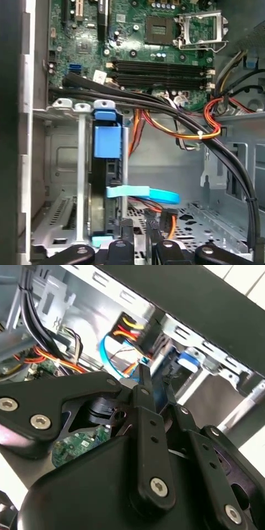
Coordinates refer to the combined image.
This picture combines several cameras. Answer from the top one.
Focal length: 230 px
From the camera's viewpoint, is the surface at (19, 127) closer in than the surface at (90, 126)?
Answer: yes
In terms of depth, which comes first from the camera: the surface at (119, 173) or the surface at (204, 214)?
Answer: surface at (119, 173)
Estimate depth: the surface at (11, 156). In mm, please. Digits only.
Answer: 165
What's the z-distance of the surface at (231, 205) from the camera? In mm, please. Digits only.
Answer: 301
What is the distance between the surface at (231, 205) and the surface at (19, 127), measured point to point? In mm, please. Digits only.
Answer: 272
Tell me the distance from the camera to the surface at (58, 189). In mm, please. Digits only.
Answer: 334
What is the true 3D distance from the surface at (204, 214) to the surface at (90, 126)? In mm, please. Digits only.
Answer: 207
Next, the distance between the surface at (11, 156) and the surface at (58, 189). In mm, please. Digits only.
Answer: 183
